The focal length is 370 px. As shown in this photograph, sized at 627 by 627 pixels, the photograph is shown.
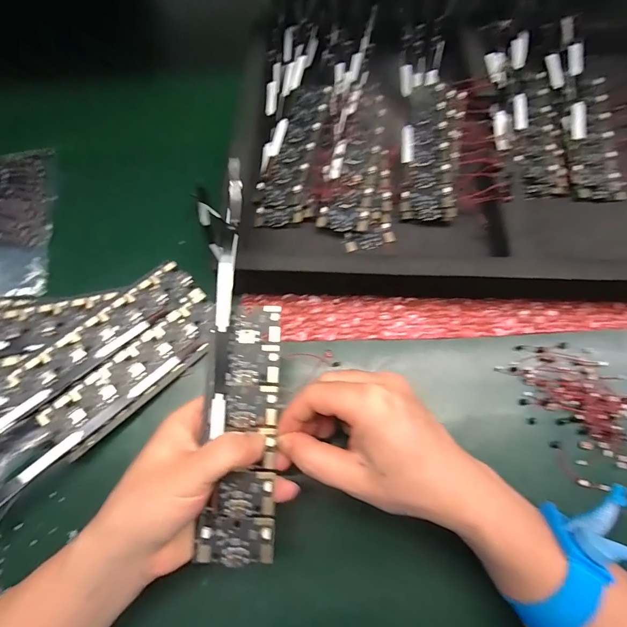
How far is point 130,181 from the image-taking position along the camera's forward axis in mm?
690

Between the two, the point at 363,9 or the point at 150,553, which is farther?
the point at 363,9

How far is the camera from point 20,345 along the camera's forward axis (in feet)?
0.832

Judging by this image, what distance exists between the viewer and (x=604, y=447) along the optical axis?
0.237 m

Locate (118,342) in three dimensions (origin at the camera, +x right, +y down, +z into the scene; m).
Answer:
(-0.138, 0.020, 0.258)

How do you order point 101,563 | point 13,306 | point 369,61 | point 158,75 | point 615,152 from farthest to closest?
point 158,75 > point 369,61 > point 615,152 > point 13,306 > point 101,563

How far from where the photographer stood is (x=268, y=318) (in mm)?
207

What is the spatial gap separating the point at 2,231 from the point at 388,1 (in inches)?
16.47

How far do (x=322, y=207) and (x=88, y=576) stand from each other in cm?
25.5

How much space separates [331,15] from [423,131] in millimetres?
171

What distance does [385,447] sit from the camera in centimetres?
16.2

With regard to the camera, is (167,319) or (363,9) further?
(363,9)

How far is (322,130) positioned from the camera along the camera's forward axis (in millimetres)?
310

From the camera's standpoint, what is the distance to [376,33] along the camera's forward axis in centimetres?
35.9

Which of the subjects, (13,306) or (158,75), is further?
(158,75)

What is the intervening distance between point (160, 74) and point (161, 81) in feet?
0.035

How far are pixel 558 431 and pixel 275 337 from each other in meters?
0.202

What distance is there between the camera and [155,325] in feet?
0.879

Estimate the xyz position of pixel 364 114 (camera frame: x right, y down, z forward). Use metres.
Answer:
(0.044, -0.174, 0.319)

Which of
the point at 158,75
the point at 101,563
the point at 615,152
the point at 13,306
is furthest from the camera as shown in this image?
the point at 158,75

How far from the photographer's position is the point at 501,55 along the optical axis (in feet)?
1.125

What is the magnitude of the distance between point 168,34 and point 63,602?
80.2 cm

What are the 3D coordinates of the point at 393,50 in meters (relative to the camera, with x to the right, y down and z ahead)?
(0.076, -0.250, 0.348)
